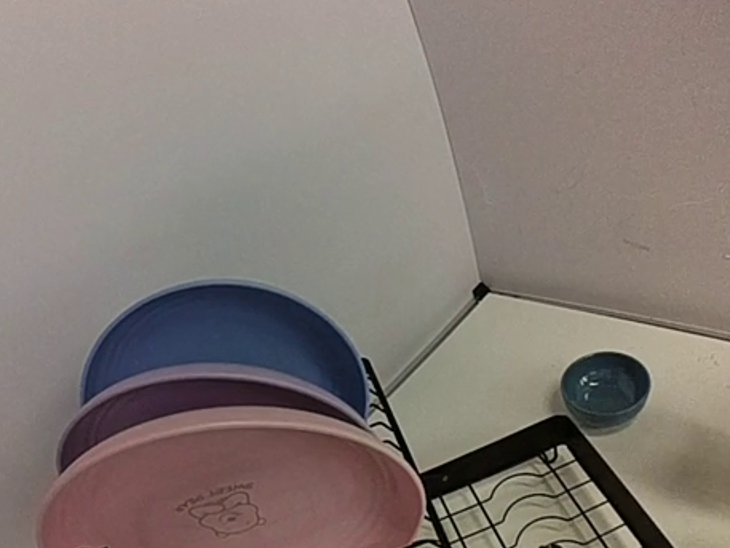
Distance from camera: which is greater, pixel column 599, row 103 or pixel column 380, row 251? -> Pixel column 380, row 251.
Give an estimate of the distance between pixel column 380, row 251 and pixel column 150, row 226. -> 14.0 inches.
Need depth of pixel column 150, row 226 from the camera. -> 20.9 inches.
Find the distance between pixel column 61, row 163 and the camera. -> 17.9 inches.
Tell me: pixel column 243, row 248 or pixel column 636, row 289, which is nearer the camera? -> Pixel column 243, row 248.
